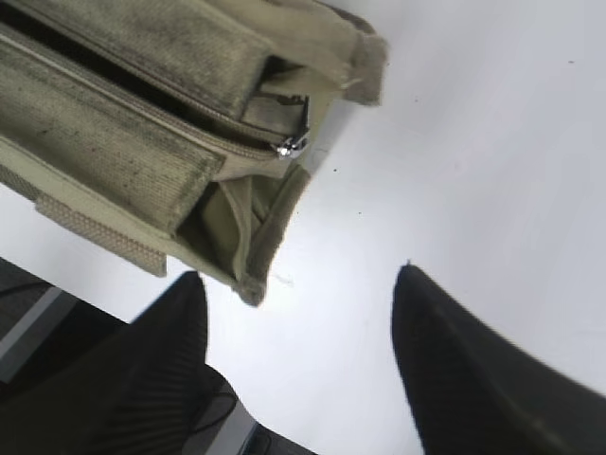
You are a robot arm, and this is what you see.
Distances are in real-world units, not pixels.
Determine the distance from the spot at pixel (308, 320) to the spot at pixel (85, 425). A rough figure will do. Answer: 297 mm
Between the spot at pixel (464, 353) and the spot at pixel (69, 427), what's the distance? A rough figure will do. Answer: 61 mm
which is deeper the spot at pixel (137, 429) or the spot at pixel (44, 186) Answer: the spot at pixel (44, 186)
